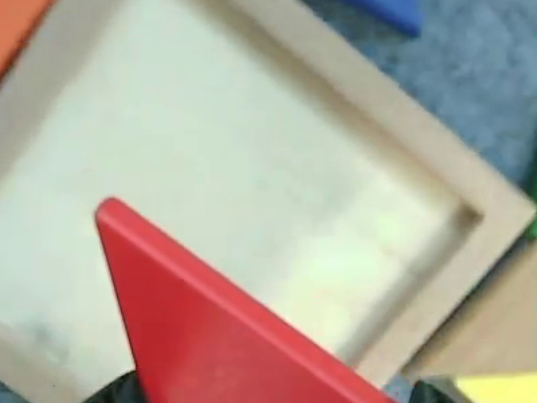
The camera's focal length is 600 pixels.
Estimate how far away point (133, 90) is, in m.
0.152
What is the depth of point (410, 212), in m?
0.154
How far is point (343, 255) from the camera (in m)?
0.159
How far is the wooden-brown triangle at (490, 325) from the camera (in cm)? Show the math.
Physical size ≈ 2.4 cm
Edge pixels: (465, 300), (534, 369)
Apparent size = √((534 - 465)² + (369 - 300)²) = 98 px
Distance from the camera = focal length · physical size / apparent size = 600 · 2.4 / 98 = 14.7 cm
